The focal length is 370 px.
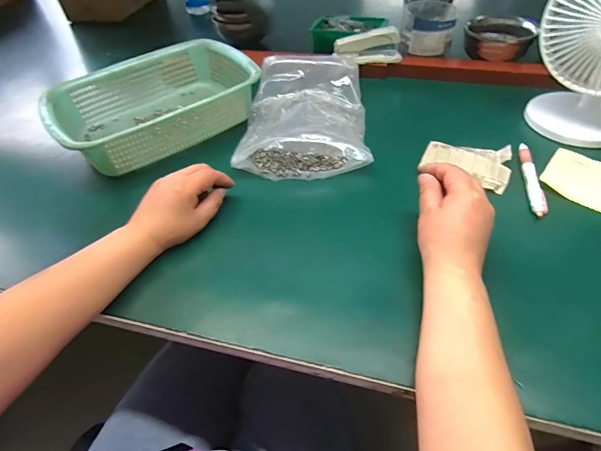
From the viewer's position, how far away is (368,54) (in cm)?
70.1

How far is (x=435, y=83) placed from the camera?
2.331 ft

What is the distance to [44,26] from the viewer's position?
113.9 cm

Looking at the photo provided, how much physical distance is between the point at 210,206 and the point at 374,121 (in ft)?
1.42

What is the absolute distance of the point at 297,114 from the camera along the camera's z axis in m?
0.56

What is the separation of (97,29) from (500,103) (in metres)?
0.98

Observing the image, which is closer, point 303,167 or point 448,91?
point 303,167

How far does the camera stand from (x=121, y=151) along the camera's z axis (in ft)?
1.63

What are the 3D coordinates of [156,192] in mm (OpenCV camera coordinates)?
(-161, -37, 415)

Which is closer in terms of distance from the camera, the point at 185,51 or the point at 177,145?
the point at 177,145

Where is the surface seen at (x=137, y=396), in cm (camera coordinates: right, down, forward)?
(-22.5, 23.6, 51.0)

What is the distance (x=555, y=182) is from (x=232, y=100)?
0.45 metres

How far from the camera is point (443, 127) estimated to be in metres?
0.74

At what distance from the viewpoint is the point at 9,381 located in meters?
0.29

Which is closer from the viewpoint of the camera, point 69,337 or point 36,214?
point 69,337

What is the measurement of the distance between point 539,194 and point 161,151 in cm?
50.1

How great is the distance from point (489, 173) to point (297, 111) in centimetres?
28.8

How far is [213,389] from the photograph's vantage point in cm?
52.8

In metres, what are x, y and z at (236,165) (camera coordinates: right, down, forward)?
(-0.087, -0.081, 0.503)

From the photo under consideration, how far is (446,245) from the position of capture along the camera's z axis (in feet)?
1.10

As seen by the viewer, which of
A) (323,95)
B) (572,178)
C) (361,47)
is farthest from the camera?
(361,47)

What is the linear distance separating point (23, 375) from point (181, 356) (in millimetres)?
267

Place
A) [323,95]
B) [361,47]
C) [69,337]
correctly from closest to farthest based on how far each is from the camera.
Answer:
[69,337] → [323,95] → [361,47]
